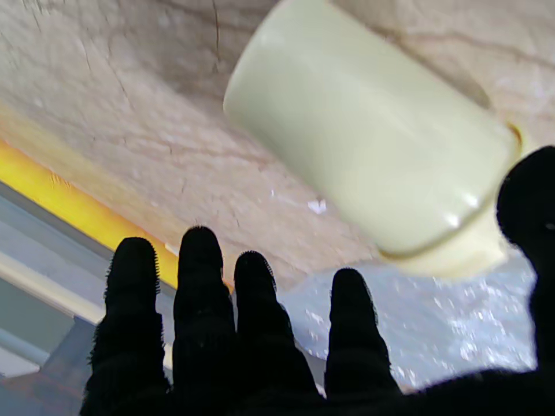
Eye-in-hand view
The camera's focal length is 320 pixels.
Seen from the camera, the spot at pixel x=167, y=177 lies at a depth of 36.5 centimeters.
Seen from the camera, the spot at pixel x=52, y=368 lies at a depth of 44.8 centimeters.
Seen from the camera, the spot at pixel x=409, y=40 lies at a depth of 16.0 centimeters.
